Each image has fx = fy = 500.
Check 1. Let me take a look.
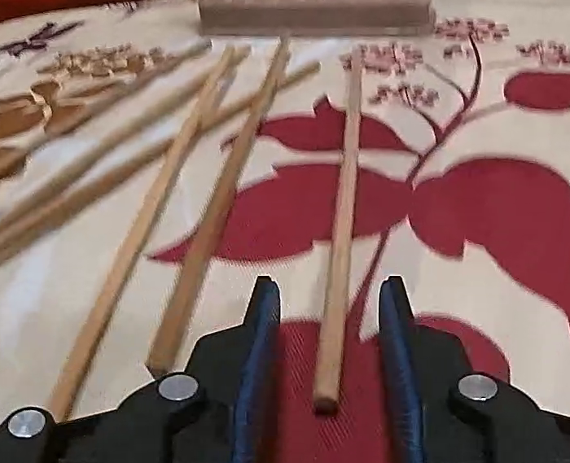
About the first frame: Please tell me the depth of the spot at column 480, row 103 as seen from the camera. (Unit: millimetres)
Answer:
238
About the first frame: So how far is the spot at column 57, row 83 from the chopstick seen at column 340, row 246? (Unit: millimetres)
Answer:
286
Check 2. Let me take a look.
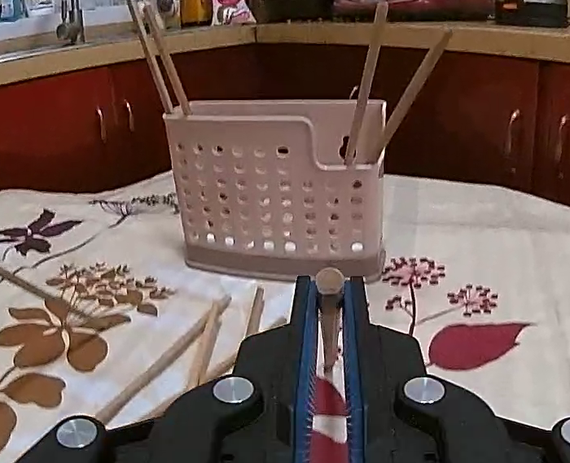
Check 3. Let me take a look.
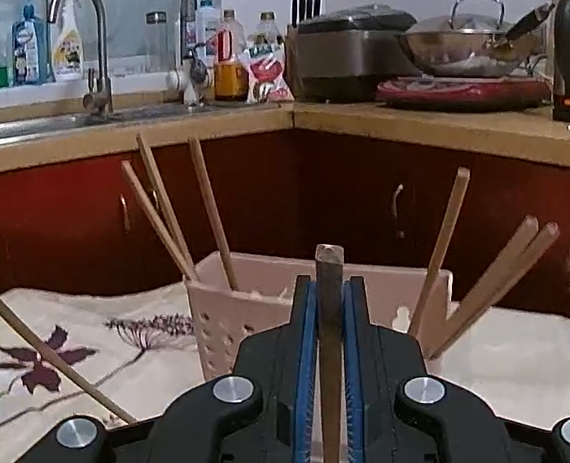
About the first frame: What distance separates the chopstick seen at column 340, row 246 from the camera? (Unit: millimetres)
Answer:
165
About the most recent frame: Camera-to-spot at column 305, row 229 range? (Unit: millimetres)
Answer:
1202
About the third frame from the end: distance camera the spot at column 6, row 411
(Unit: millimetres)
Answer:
129
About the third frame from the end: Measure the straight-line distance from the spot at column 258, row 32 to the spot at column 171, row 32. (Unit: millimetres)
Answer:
95
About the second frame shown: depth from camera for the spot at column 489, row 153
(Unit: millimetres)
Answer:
768
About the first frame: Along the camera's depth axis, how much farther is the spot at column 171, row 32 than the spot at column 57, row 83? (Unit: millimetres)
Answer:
61
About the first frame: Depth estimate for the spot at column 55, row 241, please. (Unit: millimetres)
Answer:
191
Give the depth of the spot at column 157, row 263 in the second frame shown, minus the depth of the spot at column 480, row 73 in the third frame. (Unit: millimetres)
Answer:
-456
